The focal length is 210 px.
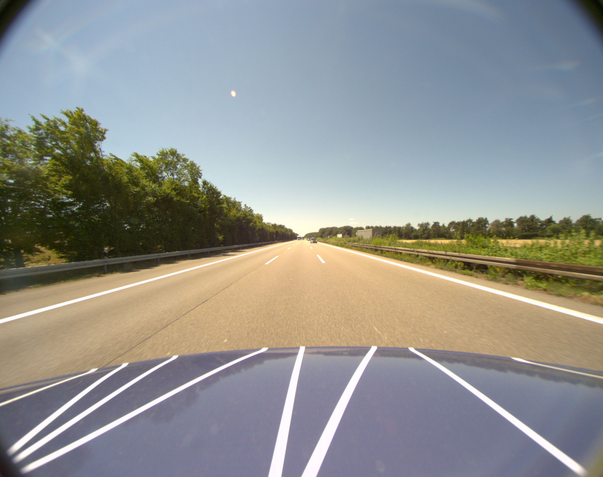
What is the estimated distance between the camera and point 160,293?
6.83 metres

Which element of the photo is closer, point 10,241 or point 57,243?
point 10,241

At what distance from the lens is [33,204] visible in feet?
38.7

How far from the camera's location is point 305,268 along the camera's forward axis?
11.2m

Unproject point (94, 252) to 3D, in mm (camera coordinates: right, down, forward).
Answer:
(-12614, 723, 12815)

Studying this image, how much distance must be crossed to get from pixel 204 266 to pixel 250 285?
7072 millimetres

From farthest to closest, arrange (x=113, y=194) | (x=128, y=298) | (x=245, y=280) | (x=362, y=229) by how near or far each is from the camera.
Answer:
(x=362, y=229) → (x=113, y=194) → (x=245, y=280) → (x=128, y=298)

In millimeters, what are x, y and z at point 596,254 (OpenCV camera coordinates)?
(7588, 364, 5468)

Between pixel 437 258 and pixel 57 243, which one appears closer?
pixel 437 258

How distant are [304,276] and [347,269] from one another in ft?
8.23

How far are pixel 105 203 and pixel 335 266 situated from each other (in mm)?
15086

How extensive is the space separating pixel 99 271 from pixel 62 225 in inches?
117

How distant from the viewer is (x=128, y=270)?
41.7 ft

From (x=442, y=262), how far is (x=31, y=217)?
1971 centimetres

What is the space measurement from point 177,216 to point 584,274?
2401 centimetres

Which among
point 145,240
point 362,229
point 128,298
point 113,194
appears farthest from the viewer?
point 362,229

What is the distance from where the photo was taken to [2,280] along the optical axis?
7108mm

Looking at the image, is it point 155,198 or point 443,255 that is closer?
point 443,255

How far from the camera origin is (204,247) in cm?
2625

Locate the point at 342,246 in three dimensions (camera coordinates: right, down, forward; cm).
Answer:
(613, 80, 3266)

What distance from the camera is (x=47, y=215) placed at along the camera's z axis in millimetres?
10623

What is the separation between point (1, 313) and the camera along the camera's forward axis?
5.28 meters

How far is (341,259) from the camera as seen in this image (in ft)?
49.7
